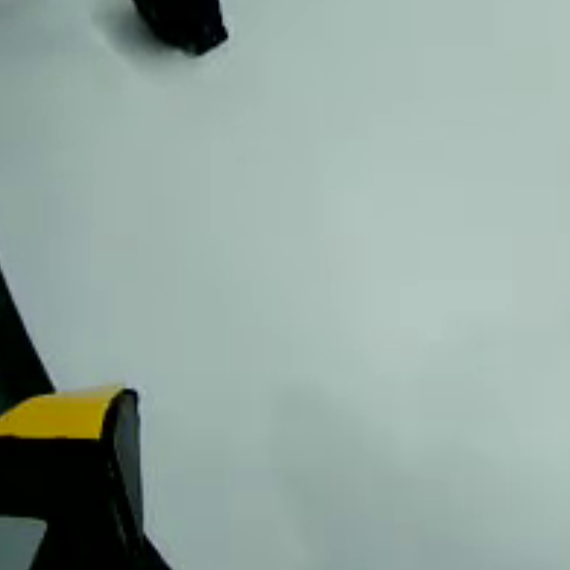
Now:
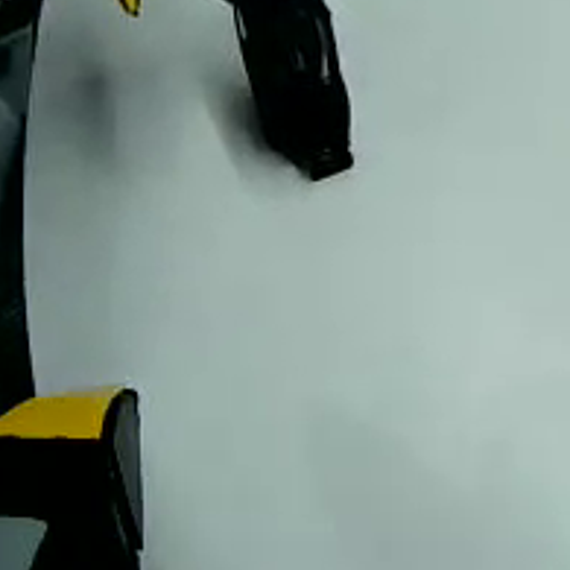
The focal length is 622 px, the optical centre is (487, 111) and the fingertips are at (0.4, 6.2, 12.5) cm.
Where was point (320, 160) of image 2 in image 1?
[201, 36]
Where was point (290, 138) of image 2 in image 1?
[173, 26]
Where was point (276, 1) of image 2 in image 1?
out of view
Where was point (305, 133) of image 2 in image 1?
[185, 17]
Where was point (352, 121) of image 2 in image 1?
[222, 4]
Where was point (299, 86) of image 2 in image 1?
out of view
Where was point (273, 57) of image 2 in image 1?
out of view
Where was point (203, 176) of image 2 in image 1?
[101, 79]
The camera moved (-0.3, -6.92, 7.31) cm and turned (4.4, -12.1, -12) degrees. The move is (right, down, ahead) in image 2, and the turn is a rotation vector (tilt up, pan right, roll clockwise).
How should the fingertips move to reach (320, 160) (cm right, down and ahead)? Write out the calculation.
Match in image 1: (201, 36)
Lens distortion: too large to triangulate
Estimated depth ≈ 30.7 cm
Right of the camera ≈ -8.5 cm
Down from the camera ≈ 2.5 cm
From the fingertips = (right, down, depth) - fingertips = (-8.5, 2.5, 30.7) - (0.4, 6.2, 12.5) = (-8.9, -3.7, 18.2) cm
Between the fingers? no
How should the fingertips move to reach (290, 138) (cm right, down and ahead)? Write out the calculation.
Match in image 1: (173, 26)
Lens distortion: too large to triangulate
Estimated depth ≈ 30.8 cm
Right of the camera ≈ -10.1 cm
Down from the camera ≈ 1.4 cm
From the fingertips = (right, down, depth) - fingertips = (-10.1, 1.4, 30.8) - (0.4, 6.2, 12.5) = (-10.5, -4.8, 18.3) cm
Between the fingers? no
